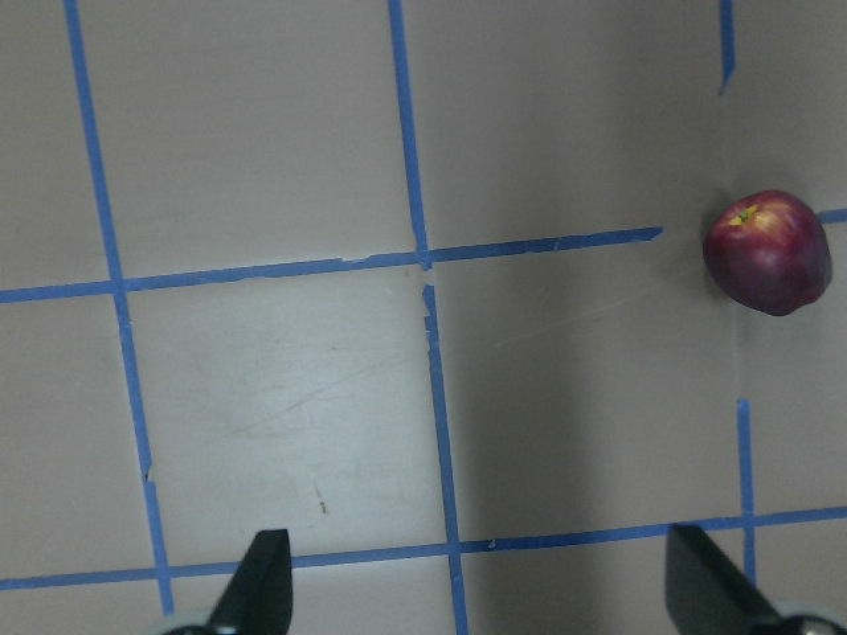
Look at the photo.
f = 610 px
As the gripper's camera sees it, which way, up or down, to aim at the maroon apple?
Move up in the image.

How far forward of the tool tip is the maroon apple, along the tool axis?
25.7 cm along the approach axis.

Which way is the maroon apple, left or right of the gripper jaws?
Right.

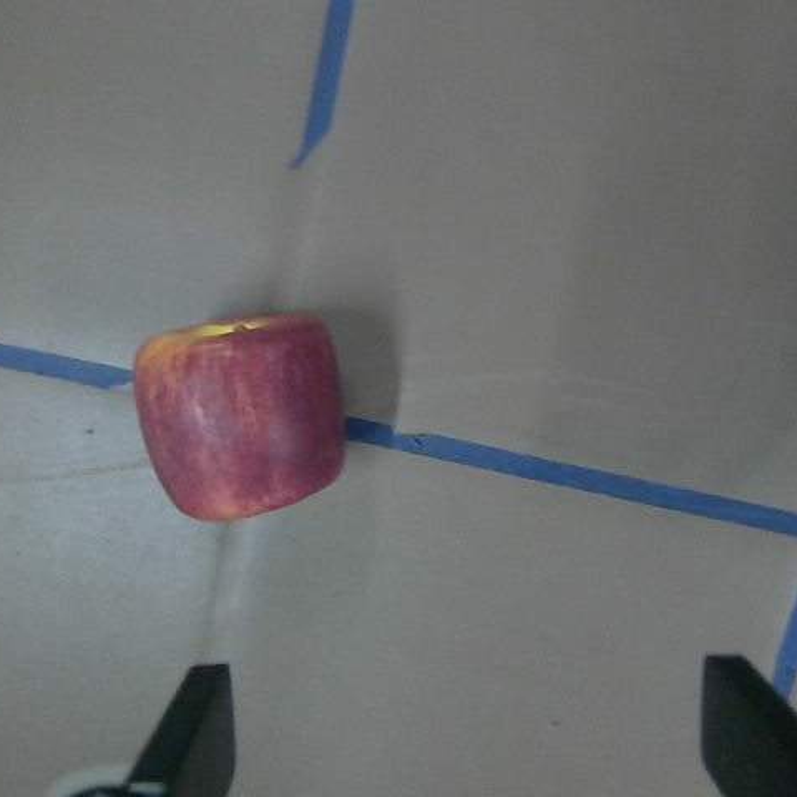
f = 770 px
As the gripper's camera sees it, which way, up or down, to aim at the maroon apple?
Move up in the image.

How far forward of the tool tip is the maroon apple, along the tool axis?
9.7 cm along the approach axis.

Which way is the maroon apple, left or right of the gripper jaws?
Left.

